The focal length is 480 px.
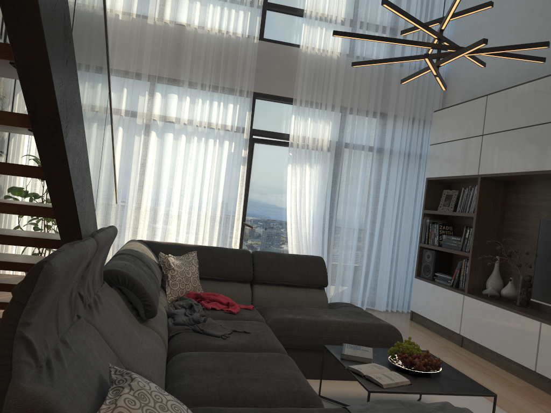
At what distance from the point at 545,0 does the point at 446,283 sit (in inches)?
115

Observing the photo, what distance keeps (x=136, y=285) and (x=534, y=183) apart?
12.2ft

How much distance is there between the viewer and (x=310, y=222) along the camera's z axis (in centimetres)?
562

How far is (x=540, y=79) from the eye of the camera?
3981 millimetres

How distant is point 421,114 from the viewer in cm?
599

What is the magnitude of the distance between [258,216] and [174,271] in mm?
2607

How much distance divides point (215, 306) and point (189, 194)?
244 cm

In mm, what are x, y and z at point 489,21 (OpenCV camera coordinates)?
(2391, -2073, 5335)

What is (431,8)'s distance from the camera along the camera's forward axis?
6.04 m

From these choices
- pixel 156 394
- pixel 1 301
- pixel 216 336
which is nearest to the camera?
pixel 156 394

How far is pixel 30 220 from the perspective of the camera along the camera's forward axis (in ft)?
15.9

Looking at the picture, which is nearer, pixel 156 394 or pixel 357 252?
pixel 156 394

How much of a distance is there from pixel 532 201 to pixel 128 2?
4566mm

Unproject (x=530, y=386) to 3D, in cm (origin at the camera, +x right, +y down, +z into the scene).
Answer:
(198, 140, 369)

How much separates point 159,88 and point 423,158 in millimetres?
3313

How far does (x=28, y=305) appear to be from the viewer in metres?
1.07

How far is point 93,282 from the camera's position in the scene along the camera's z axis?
1.99 metres

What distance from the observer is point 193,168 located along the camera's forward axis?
5416 millimetres

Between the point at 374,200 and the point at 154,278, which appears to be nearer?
the point at 154,278

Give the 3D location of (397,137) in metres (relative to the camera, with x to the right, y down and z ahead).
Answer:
(1.51, -0.85, 5.88)

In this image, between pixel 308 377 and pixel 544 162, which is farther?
pixel 544 162

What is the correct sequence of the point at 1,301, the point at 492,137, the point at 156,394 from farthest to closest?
the point at 492,137 → the point at 1,301 → the point at 156,394

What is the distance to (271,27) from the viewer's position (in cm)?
584
